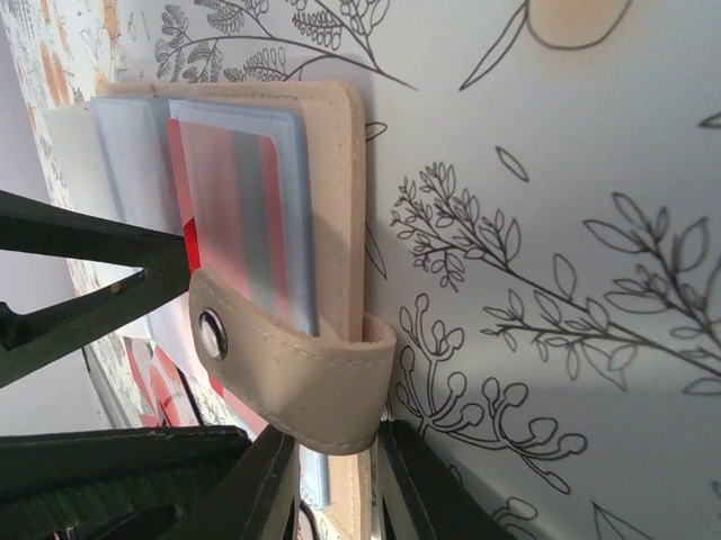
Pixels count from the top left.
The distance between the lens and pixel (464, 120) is 6.4 centimetres.
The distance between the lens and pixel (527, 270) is 6.2 centimetres.
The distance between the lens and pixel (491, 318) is 6.9 centimetres.
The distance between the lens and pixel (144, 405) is 35.0 centimetres.
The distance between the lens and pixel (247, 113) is 9.7 centimetres.
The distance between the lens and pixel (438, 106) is 6.7 centimetres.
